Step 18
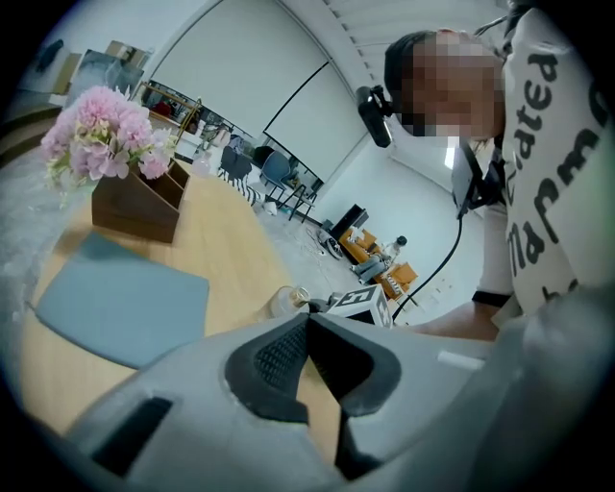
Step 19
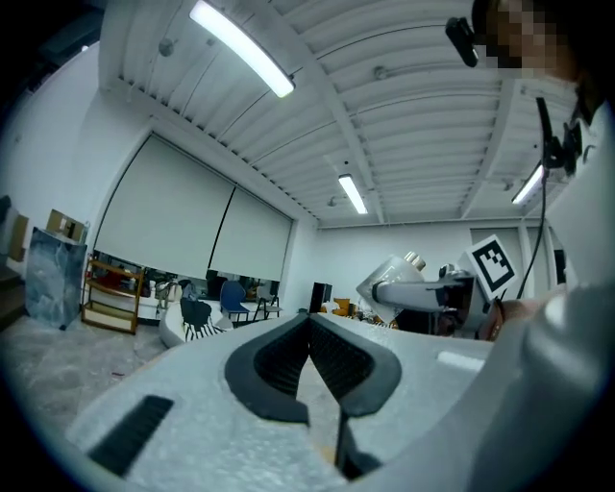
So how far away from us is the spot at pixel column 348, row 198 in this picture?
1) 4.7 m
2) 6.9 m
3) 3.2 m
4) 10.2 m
3)
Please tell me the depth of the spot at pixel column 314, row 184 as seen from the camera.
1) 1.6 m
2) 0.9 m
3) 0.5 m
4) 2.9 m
4)
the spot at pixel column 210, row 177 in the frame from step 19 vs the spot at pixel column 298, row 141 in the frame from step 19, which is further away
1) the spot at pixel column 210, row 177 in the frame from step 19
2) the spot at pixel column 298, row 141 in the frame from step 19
1)
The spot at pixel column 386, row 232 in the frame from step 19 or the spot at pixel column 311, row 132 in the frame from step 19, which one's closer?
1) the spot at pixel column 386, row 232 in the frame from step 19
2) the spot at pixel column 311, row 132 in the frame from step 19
2)
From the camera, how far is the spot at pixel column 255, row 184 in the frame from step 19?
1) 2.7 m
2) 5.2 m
1)
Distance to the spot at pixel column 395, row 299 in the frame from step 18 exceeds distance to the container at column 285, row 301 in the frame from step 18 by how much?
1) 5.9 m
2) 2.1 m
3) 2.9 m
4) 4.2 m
2)
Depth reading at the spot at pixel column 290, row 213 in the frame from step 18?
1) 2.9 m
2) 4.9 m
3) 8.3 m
1)
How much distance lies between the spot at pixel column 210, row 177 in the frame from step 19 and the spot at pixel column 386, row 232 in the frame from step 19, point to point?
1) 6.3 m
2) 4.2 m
2)
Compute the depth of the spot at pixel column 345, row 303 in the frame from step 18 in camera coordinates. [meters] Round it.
0.2 m
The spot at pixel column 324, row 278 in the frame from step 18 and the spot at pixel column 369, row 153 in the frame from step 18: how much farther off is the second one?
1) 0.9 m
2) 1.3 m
2)
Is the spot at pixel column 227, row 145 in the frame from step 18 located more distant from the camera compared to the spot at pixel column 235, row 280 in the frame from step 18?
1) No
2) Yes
2)
